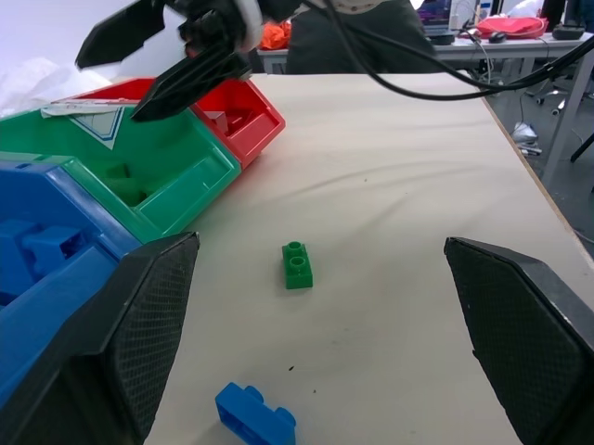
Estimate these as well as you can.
Prompt: Quick check: is the green block at 295,260 more than 2.9 centimeters wide?
Response: no

Prompt: Relative to the blue block at 244,413, is the green block at 295,260 up or down in the image?
Response: up

Prompt: If a person carried the green block at 295,260 to the blue block at 244,413, would they be moving it farther from the camera or closer to the camera?
Response: closer

